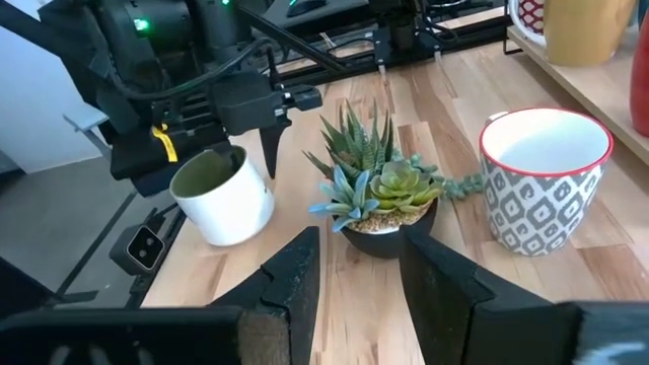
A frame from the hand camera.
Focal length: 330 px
Operator: From the camera, how far is pixel 440,39? Tell me briefly.
Robot: 648 mm from the camera.
Operator: How far away from the viewer does pixel 61,83 sit? Tell me briefly.
Robot: Around 2441 mm.
Operator: Which has the lower depth value, pixel 309,48 or pixel 256,100? Tell me briefly.
Robot: Pretty sure it's pixel 256,100.
Operator: Of the two, pixel 220,189 and pixel 229,164, which is closest to the camera? Tell me briefly.
Robot: Pixel 220,189, it seems.
Operator: How far are pixel 61,83 and pixel 220,189 from each other? Tell me briefly.
Robot: I get 2927 mm.
